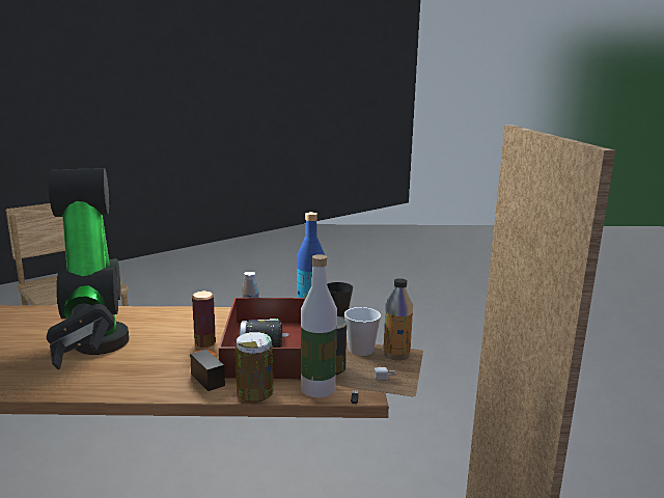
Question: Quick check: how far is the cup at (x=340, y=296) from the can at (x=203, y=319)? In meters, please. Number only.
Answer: 0.40

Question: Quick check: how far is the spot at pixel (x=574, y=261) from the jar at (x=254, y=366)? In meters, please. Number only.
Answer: 0.67

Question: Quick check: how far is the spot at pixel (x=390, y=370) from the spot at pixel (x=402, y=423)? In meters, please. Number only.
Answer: 1.37

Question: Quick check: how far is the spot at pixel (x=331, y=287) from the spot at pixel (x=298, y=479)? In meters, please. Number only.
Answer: 0.94

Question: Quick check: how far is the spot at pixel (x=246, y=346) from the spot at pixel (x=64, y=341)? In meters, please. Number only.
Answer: 0.35

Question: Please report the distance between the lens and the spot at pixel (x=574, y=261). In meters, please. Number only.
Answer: 1.15

